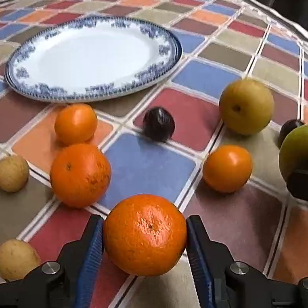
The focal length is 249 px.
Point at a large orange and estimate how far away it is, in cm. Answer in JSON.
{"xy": [145, 235], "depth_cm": 9.7}
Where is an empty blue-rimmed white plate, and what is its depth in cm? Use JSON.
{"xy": [66, 92], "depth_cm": 22.3}
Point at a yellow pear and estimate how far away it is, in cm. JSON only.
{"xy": [246, 107], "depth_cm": 18.1}
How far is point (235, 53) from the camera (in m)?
0.314
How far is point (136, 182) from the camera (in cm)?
17.8
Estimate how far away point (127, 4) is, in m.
0.435
